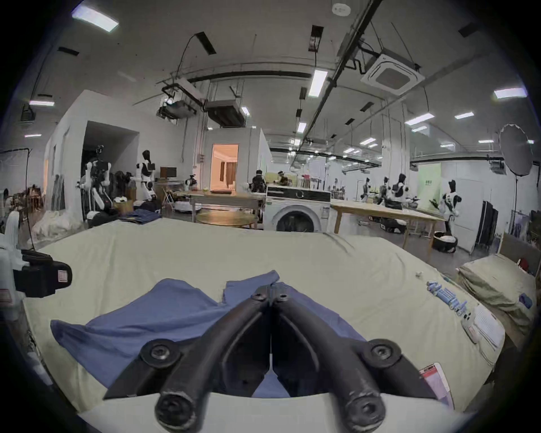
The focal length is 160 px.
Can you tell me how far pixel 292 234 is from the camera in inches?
38.46

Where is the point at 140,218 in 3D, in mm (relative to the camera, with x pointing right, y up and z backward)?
(-868, -13, -842)

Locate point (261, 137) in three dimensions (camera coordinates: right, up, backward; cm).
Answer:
(-36.7, 330.0, -618.6)

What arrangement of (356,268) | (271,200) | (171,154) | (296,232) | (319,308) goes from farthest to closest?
1. (171,154)
2. (271,200)
3. (296,232)
4. (356,268)
5. (319,308)

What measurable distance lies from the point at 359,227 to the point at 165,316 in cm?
437.3

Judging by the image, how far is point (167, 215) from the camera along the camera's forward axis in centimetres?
330.4

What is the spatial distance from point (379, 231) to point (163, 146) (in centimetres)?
718.0

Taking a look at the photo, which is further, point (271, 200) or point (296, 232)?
point (271, 200)

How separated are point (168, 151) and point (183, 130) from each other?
3.730 feet

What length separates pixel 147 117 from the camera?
11.259ft

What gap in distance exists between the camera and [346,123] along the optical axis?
7.486m

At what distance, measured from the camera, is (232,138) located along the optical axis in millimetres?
5851

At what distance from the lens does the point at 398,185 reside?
10.523 ft

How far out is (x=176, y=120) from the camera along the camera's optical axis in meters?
4.942

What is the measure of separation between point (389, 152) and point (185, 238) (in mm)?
7208

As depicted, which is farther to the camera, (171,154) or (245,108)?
(245,108)

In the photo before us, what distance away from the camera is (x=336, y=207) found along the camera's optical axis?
1367 mm

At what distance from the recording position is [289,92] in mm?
5627

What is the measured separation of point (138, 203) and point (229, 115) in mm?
4049

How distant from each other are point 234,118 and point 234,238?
566.1 cm

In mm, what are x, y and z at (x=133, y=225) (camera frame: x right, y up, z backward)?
(-860, -57, -762)

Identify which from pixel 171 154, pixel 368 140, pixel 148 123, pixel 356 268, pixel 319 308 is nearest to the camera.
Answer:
pixel 319 308

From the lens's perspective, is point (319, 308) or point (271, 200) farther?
point (271, 200)
